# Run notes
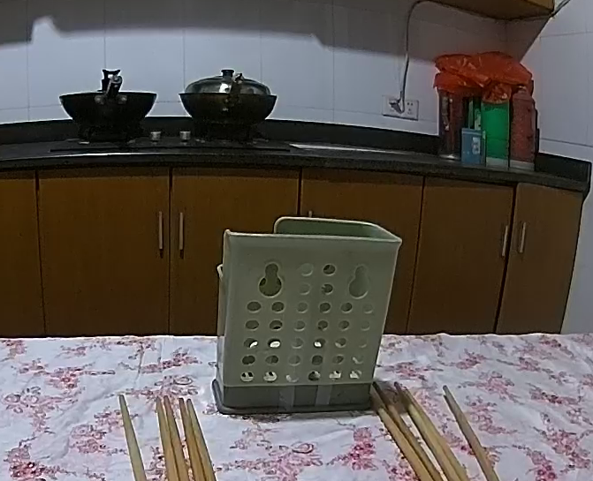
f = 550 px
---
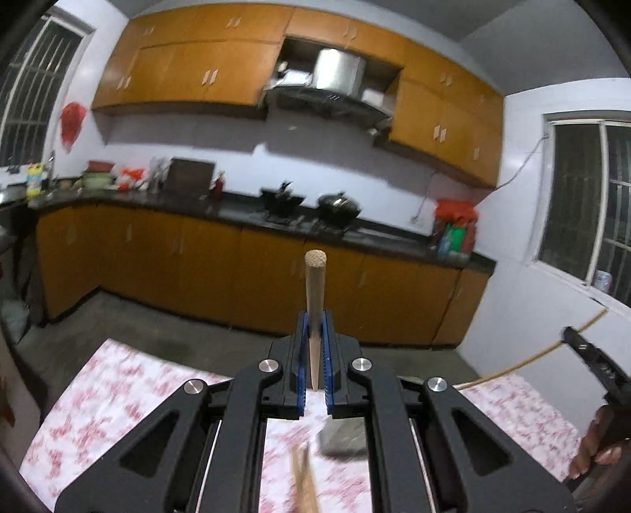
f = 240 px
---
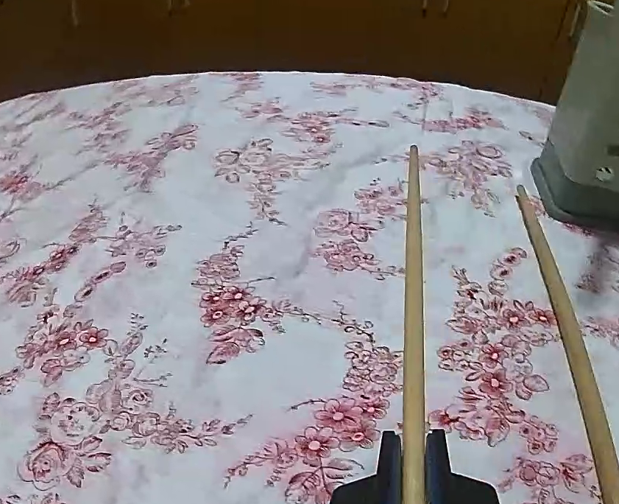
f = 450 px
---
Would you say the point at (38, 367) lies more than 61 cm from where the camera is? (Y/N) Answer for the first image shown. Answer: N
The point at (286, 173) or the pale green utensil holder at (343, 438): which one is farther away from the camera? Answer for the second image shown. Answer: The point at (286, 173), by depth.
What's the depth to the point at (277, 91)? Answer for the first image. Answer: Estimated at 210.5 cm.
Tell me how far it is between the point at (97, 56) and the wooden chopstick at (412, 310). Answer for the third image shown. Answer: I'd say 160.4 cm.
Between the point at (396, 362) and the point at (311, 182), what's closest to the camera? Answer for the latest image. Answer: The point at (396, 362) is closest.
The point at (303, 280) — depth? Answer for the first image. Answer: It's roughly 39.5 cm from the lens.
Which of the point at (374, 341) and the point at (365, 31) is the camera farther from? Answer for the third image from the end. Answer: The point at (365, 31), by depth.
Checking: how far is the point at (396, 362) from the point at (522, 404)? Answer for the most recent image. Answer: approx 4.4 cm
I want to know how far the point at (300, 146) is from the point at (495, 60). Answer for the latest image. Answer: 122.3 cm
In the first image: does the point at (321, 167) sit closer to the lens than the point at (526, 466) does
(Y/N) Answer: N
